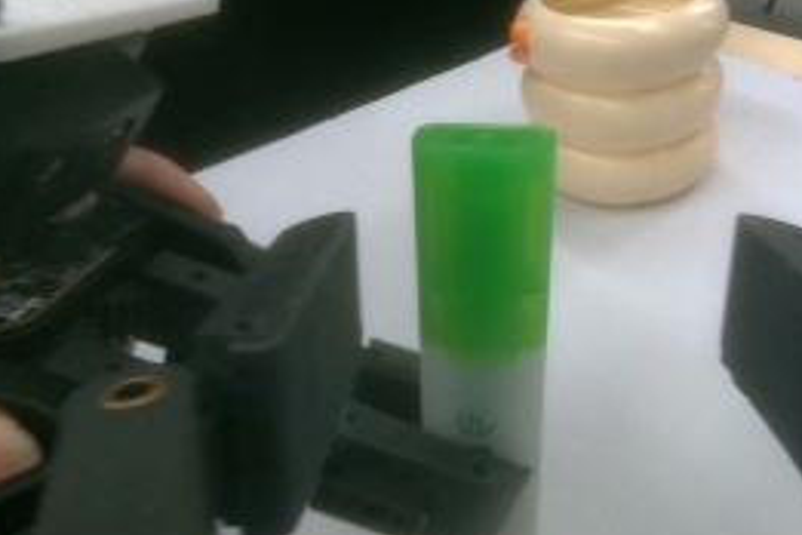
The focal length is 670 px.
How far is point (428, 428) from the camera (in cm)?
13.5
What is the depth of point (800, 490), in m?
0.215
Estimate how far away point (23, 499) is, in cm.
9.1
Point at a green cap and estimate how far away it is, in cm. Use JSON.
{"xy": [483, 164], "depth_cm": 11.1}
